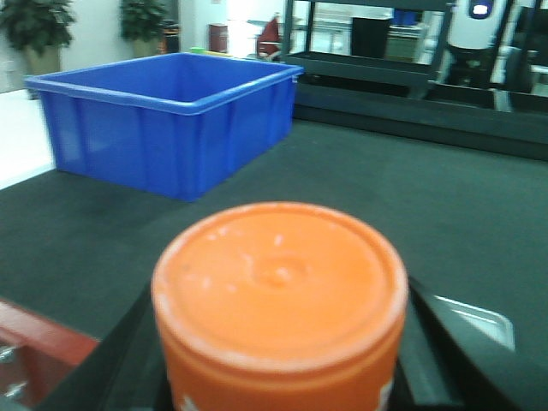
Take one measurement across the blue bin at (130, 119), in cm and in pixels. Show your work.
Real size ≈ 52.7 cm
Opposite edges: (44, 110), (283, 137)
Size in pixels = √((283 − 44)² + (137 − 110)²) = 241 px
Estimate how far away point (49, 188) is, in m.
0.761
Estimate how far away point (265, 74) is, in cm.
103.6
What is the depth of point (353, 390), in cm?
6.8
